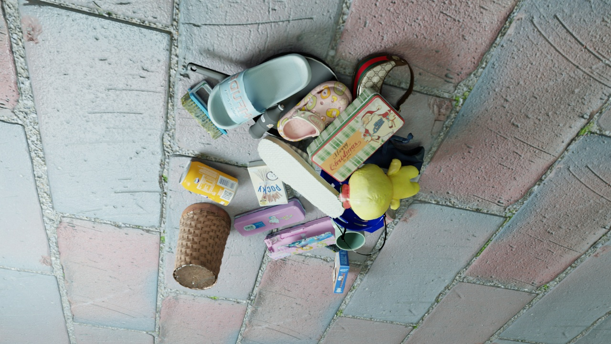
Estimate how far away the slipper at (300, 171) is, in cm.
108.0
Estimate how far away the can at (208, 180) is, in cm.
116.1
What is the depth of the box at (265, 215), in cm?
128.6
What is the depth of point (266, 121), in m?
0.99
